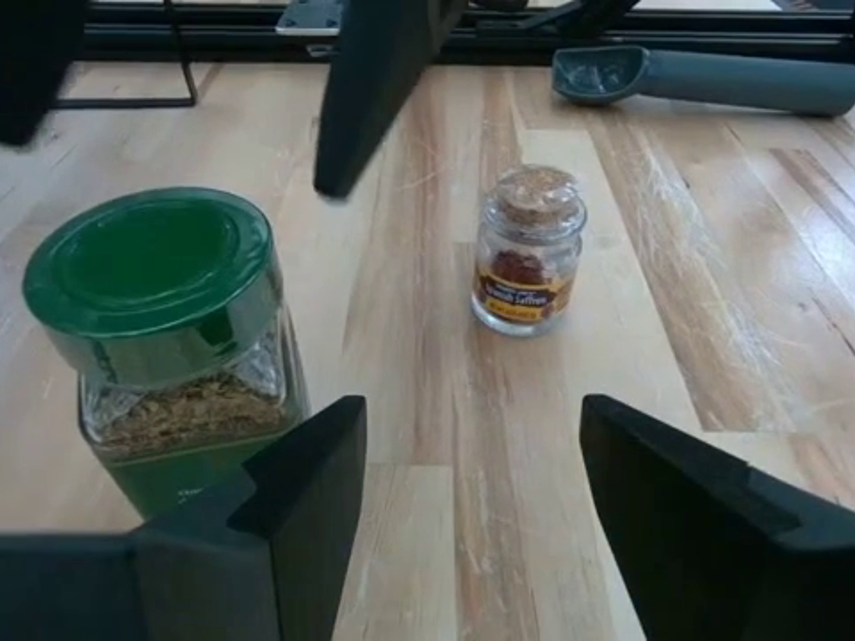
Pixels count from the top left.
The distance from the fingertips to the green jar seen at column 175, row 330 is 5.7 cm.
